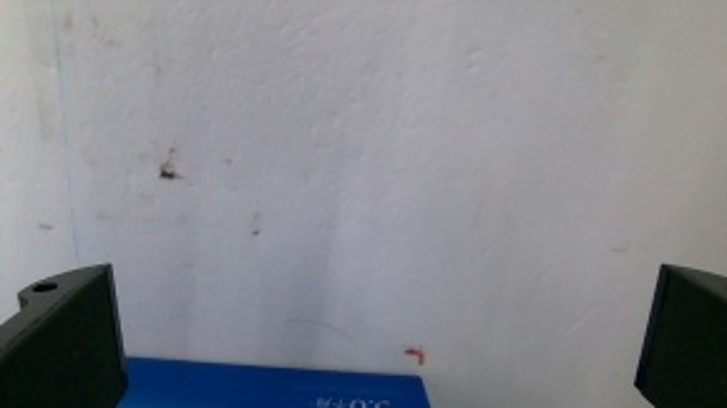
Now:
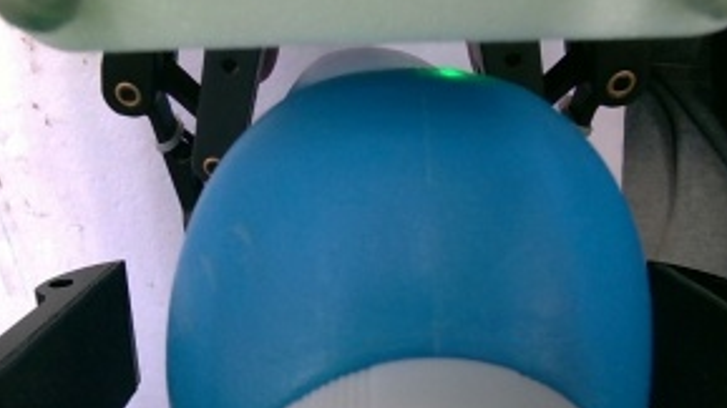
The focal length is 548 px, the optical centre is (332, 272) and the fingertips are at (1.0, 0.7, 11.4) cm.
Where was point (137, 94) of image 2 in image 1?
out of view
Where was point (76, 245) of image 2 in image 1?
[147, 92]
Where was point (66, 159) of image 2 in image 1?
out of view
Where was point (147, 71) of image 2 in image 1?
out of view
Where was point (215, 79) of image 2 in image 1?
out of view
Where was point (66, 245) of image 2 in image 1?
[134, 89]
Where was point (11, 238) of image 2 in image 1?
[63, 64]
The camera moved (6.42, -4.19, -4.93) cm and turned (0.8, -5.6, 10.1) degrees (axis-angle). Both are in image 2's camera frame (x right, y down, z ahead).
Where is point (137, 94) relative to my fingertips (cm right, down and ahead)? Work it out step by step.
Match in image 1: out of view, so can't triangulate
Depth by eye ≈ 12.4 cm
Right of the camera = (x - centre x) · depth / focal length = (137 - 332) · 12.4 / 548 = -4.4 cm
Down from the camera = (y - centre y) · depth / focal length = (94 - 272) · 12.4 / 548 = -4.0 cm
Offset = (right, down, depth) - fingertips = (-4.4, -4.0, 12.4) - (1.0, 0.7, 11.4) = (-5.4, -4.7, 1.0) cm
Would closing now pinch that exact spot? no
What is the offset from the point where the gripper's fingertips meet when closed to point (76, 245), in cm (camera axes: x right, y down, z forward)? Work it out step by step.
Match in image 1: (147, 92)
Lens distortion: small
Corrected for the turn = (147, 92) rotated by (-0.8, 5.6, -10.1) degrees = (179, 135)
Parallax in y = 135 - 245 = -110 px
Pixels from centre = 135 - 272 = -137 px
Depth = (focal length · move down - pixels from centre · move ahead) / parallax = (548 · (-4.19) - (-137) · (-4.93)) / (-110) = (-2296.12 - 675.41) / (-110) = -2971.53 / (-110) = 27.0 cm
Right of the camera = (x - centre x) · depth / focal length = (76 - 332) · 27.0 / 548 = -12.6 cm
Down from the camera = (y - centre y) · depth / focal length = (245 - 272) · 27.0 / 548 = -1.3 cm
Offset = (right, down, depth) - fingertips = (-12.6, -1.3, 27.0) - (1.0, 0.7, 11.4) = (-13.6, -2.0, 15.6) cm
Would closing now pinch that exact spot? no
